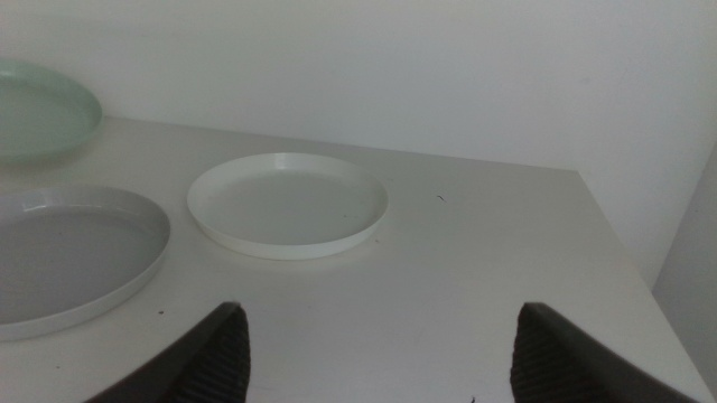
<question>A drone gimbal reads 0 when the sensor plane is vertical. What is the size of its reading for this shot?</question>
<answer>about 29°</answer>
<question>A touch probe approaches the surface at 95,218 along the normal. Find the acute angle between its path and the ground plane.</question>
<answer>about 89°</answer>
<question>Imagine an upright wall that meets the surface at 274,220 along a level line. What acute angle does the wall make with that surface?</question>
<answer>about 89°</answer>
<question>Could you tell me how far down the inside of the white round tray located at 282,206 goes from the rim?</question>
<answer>about 15 millimeters</answer>
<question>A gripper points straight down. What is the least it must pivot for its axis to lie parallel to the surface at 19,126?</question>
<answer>about 77°</answer>
